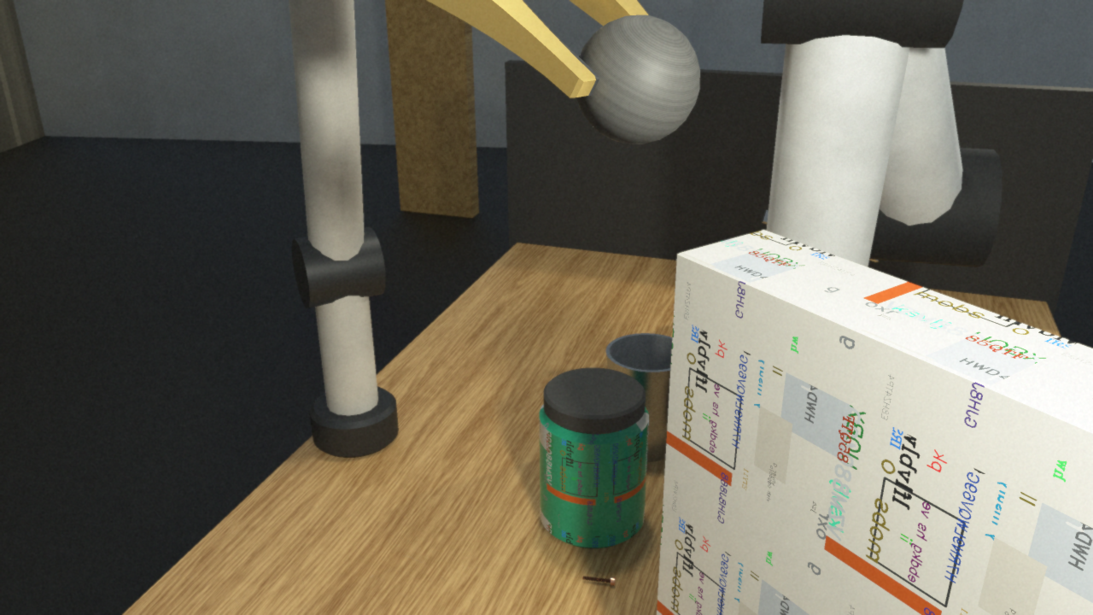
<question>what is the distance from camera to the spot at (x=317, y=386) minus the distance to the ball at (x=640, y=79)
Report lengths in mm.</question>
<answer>1873 millimetres.</answer>
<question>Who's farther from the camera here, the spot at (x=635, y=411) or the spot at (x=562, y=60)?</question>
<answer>The spot at (x=635, y=411).</answer>
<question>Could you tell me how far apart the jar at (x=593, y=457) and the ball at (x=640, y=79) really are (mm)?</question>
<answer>392 millimetres.</answer>
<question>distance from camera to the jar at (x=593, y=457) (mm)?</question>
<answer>622 millimetres.</answer>
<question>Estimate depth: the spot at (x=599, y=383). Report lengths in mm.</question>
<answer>654 millimetres.</answer>
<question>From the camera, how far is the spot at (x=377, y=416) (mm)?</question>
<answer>767 millimetres.</answer>
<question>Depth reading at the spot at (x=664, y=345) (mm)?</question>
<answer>775 millimetres.</answer>
